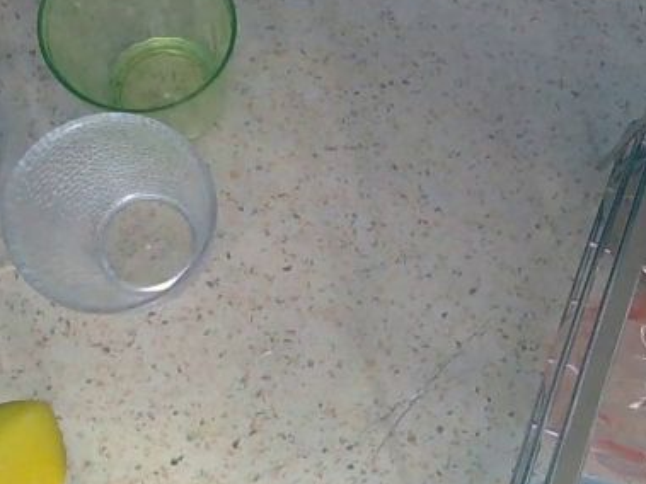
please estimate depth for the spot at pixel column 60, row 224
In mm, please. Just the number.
282
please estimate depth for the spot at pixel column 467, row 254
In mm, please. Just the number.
330
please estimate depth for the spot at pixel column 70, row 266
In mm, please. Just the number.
289
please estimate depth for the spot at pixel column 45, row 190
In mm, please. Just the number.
263
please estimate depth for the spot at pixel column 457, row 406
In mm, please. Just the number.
318
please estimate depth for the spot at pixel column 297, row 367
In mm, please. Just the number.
316
